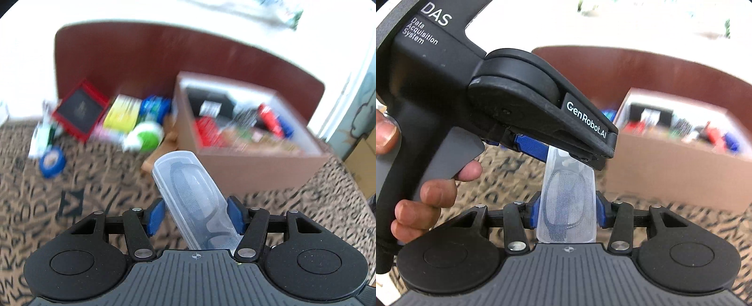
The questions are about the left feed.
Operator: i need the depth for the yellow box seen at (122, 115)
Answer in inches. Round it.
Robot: 14 in
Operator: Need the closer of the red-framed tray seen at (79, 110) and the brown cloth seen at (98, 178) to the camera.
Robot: the brown cloth
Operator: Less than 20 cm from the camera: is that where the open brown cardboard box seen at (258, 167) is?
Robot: no
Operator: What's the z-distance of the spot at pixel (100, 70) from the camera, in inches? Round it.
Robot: 14 in
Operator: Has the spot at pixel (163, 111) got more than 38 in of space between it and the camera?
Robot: no
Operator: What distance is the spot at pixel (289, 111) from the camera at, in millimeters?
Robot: 422 mm
